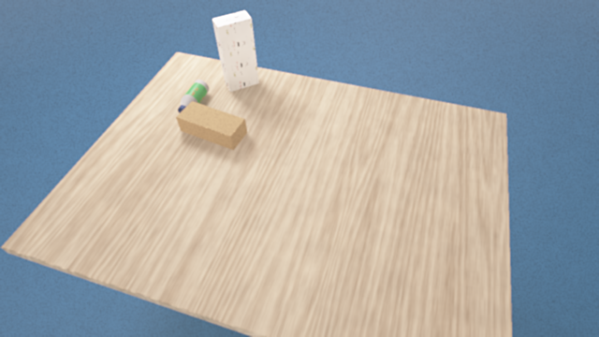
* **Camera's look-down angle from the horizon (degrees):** 50
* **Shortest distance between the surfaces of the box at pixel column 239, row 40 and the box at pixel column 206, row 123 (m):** 0.13
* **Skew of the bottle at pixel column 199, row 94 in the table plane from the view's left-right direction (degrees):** 72
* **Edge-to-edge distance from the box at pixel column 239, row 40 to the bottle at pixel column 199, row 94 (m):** 0.06
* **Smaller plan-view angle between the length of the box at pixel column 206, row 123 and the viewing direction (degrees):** 63
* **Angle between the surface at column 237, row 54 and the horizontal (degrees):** 90
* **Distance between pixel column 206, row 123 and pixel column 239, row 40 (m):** 0.26
